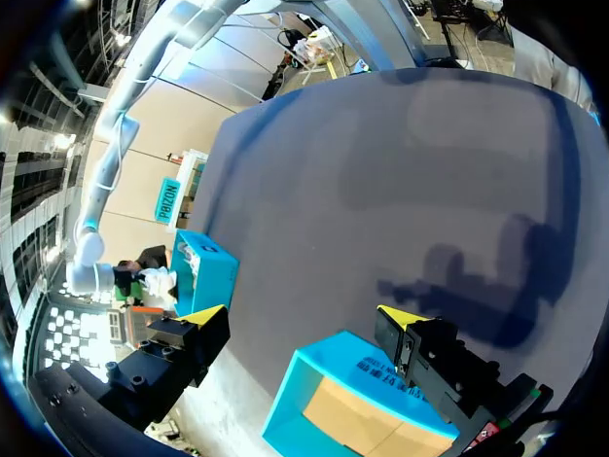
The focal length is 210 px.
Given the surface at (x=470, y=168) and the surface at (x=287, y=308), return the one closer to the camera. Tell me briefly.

It looks like the surface at (x=470, y=168) is nearer.

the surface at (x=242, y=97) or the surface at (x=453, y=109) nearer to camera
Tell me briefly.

Pretty sure it's the surface at (x=453, y=109).

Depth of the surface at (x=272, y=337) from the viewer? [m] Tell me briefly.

It's about 0.489 meters away.

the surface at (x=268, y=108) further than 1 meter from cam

No

